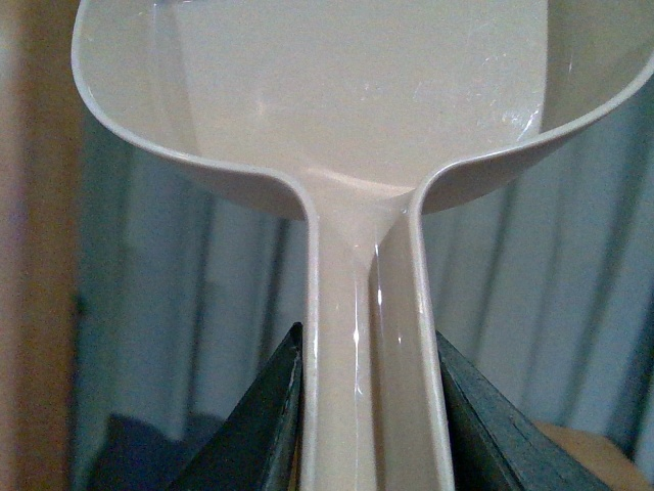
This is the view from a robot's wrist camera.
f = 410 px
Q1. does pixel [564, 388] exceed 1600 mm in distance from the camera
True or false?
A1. false

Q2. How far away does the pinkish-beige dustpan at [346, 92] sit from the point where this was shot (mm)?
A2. Maybe 184 mm.

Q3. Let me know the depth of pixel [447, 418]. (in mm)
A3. Around 78 mm.

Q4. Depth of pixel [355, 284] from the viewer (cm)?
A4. Around 10.9 cm.

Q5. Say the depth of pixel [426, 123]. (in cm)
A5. I'd estimate 17.5 cm.

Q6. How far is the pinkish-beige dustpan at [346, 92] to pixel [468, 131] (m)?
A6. Roughly 0.056 m.

